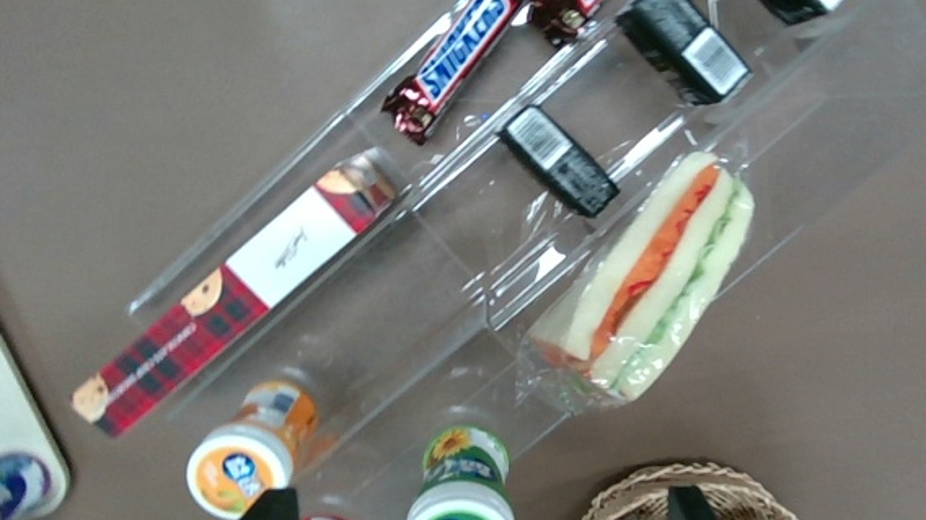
Find the left/right offset of the sandwich seen at [628, 315] relative to the tips of the gripper. Give it in inches. Answer in JSON. Use signs: + is left.
=> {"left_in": -2.1}
what's the forward distance to the sandwich seen at [628, 315] from the fingertips along the gripper's axis
Give it in inches. Answer in JSON.
=> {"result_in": 5.0}
From the camera's perspective on the wrist, up or down to point at the sandwich seen at [628, 315]? Answer in JSON.
=> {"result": "up"}
